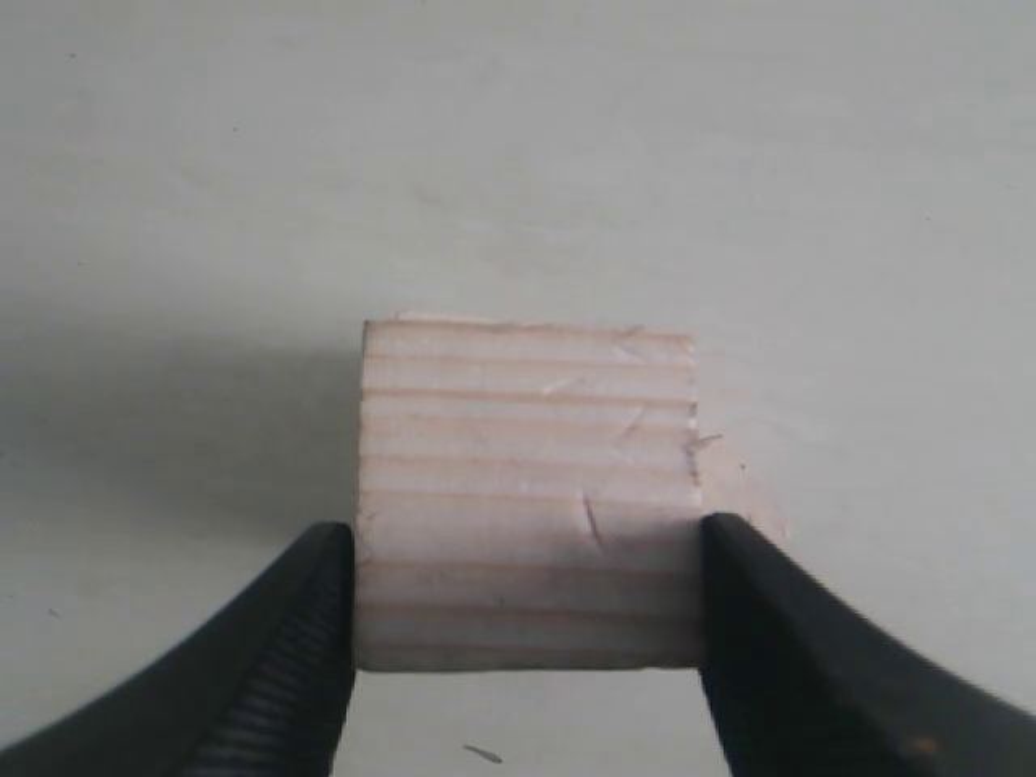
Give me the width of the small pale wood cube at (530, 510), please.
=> Roughly 1.8 inches.
